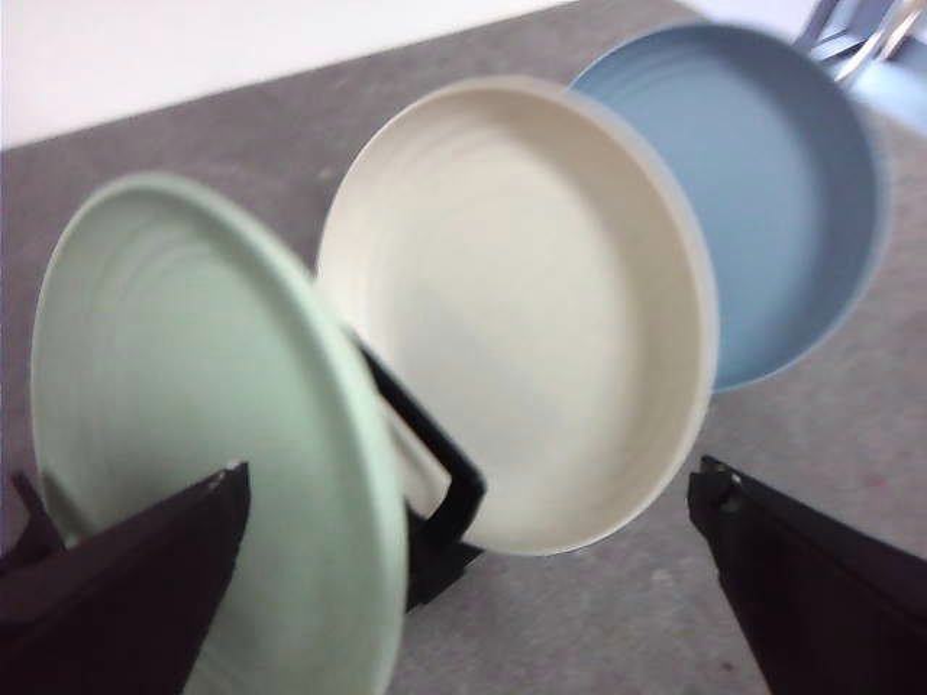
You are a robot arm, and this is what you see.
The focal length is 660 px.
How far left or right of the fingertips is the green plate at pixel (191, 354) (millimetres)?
left by 98 millimetres
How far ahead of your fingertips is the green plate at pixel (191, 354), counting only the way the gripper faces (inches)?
3.9 inches
